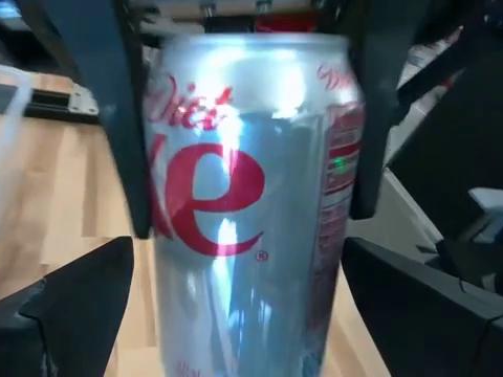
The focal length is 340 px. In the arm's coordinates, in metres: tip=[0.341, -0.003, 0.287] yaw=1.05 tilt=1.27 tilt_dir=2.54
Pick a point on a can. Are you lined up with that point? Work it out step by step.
Can: pixel (248, 189)
Going straight down, the gripper lands at: (240, 250)
Error right in the picture ≈ -0.008 m, ignoring height (the point only appears right of the landing spot because of the viewpoint)
Error up in the picture ≈ -0.009 m, ignoring height (the point only appears above the landing spot because of the viewpoint)
Picture right, in the arm's axes = (cos(yaw), sin(yaw)) = (cos(1.05), sin(1.05)) = (0.498, 0.867)
Picture up, in the arm's axes = (-sin(yaw), cos(yaw)) = (-0.867, 0.498)
Move = error right × picture right + error up × picture up = -0.008 × (0.498, 0.867) + (-0.009) × (-0.867, 0.498) = (0.004, -0.011) m
New position = tip + move = (0.341, -0.003) + (0.004, -0.011) = (0.345, -0.014) m
Length of the move = √(0.004² + (-0.011)²) = 0.012 m
Lined up (within 0.02 m)? 0.012 < 0.02, so yes
